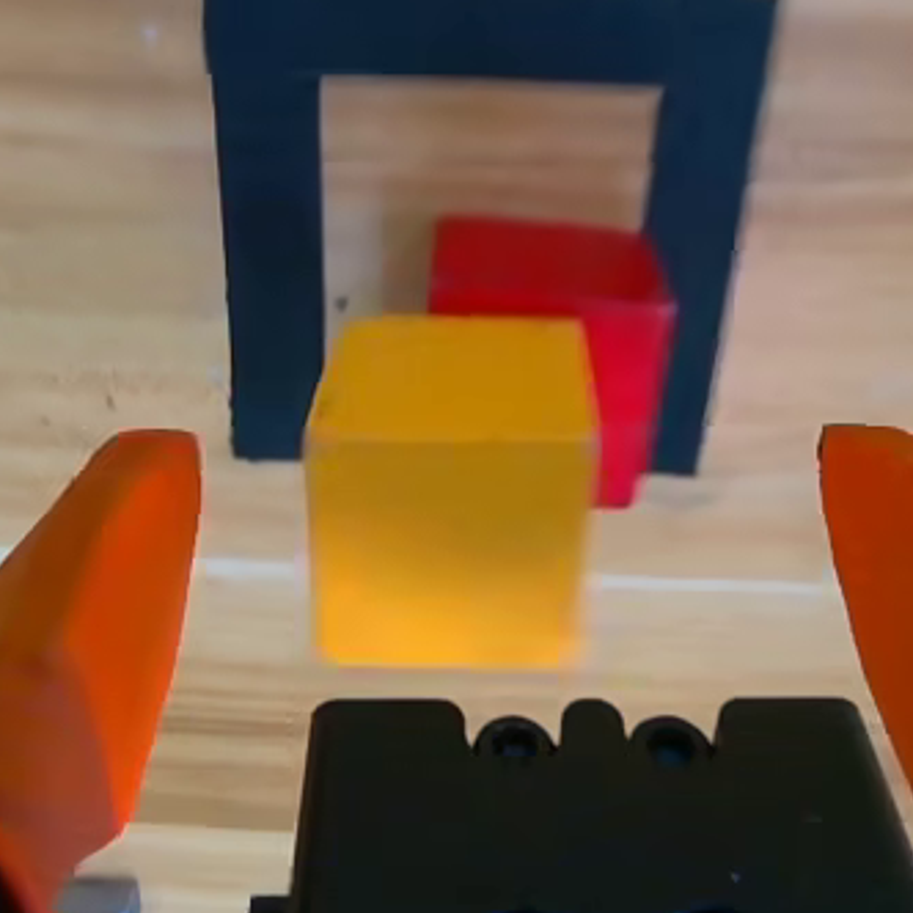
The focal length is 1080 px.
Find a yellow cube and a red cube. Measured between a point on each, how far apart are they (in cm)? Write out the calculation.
Yellow cube: at (455, 424), depth: about 14.5 cm
Red cube: at (499, 265), depth: about 18.7 cm
Difference in the image plane: about 2.8 cm
Depth difference = 18.7 - 14.5 = 4.2 cm
Distance = sqrt(difference in the image plane^2 + depth difference^2) = sqrt(2.8^2 + 4.2^2) = 5.0 cm
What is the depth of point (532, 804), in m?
0.074
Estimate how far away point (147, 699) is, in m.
0.118
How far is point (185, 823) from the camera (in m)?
0.292
